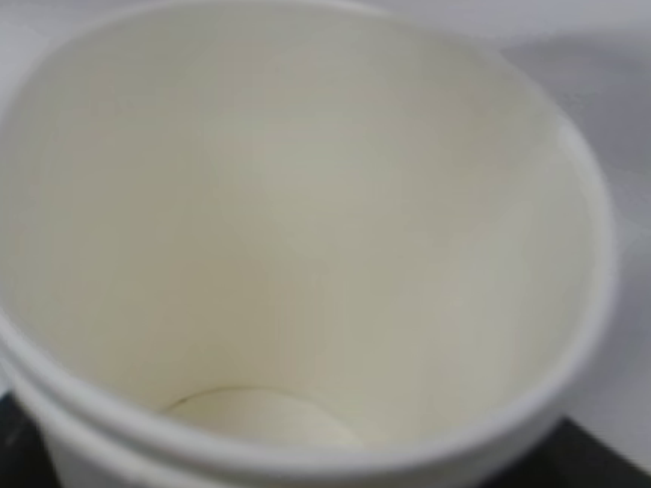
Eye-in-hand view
How far away from the viewer does the cup seen at (281, 242) sit? -> Depth: 13.0 centimetres.
Compared with pixel (198, 168), is pixel (26, 472) closer to the camera? -> Yes
Who's farther from the camera here, pixel (476, 67) or pixel (388, 348)? -> Pixel (388, 348) is further away.
camera to pixel (459, 287) distance pls -> It's 10.9 centimetres away.
Find the distance between pixel (462, 360) and the camera. -> About 11.0 centimetres.
How far back from the lens is pixel (127, 215)? -> Estimated at 11.3 centimetres.
